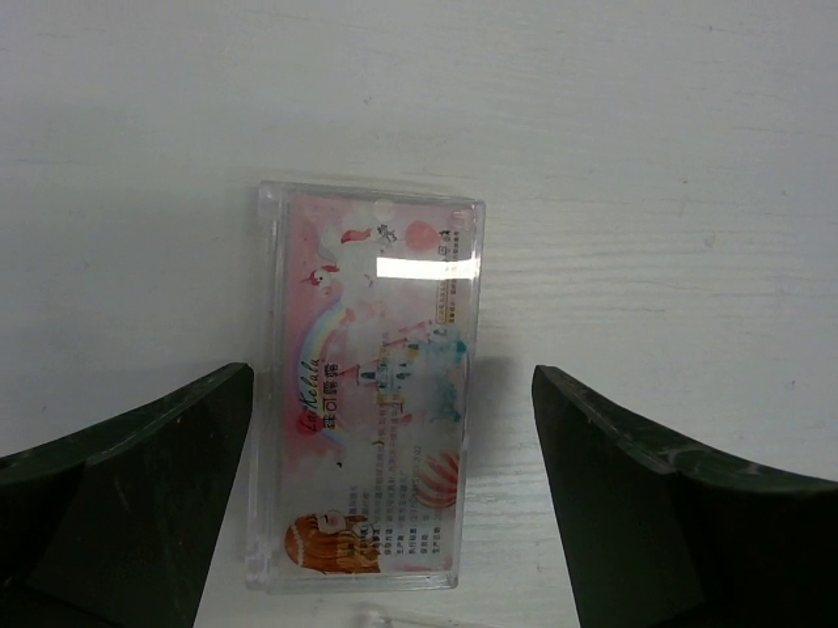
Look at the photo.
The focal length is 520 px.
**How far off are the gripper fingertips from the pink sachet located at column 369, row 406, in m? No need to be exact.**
0.01m

